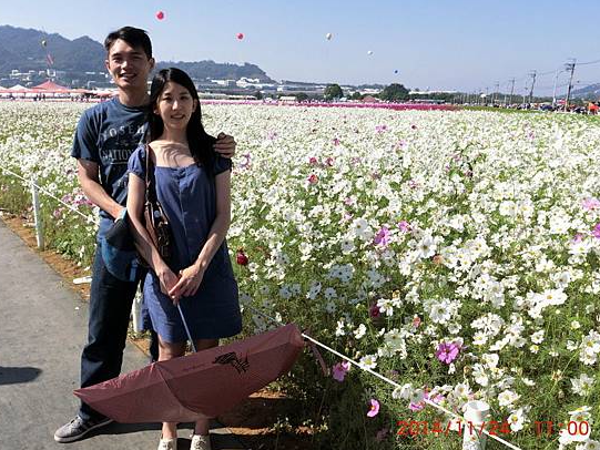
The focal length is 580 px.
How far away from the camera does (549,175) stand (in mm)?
4943

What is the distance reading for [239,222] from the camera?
426cm

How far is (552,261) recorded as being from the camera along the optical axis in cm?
313

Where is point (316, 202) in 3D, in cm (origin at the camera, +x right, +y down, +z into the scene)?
(14, -19, 476)

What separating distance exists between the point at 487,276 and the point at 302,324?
1.11 m

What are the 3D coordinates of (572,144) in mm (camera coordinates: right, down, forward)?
(3670, -1081, 7848)

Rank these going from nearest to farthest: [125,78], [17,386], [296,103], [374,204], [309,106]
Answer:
[125,78], [17,386], [374,204], [309,106], [296,103]

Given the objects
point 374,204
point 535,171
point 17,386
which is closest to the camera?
point 17,386

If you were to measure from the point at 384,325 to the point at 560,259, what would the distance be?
1077 millimetres

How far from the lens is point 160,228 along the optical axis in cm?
245

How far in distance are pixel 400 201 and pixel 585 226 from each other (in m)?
1.24

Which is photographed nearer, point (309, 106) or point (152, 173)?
point (152, 173)

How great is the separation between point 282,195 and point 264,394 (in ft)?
5.69

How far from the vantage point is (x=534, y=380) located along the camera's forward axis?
2.50 meters

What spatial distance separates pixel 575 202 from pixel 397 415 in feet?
8.02

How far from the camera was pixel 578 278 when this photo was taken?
2.78 meters

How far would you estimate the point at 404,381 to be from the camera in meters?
2.51

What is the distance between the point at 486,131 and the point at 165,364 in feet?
34.2

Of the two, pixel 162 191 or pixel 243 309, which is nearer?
pixel 162 191

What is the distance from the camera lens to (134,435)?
2.99 m

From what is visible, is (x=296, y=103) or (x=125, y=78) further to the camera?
(x=296, y=103)

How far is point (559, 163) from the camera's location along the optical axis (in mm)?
5703

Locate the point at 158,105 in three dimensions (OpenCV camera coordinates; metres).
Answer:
(-0.60, -0.50, 2.44)
